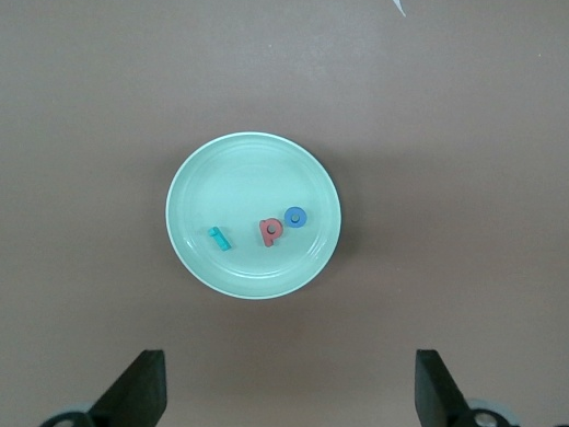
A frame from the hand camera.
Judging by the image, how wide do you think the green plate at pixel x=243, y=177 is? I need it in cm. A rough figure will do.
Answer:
20 centimeters
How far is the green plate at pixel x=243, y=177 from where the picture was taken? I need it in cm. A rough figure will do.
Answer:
49 centimeters
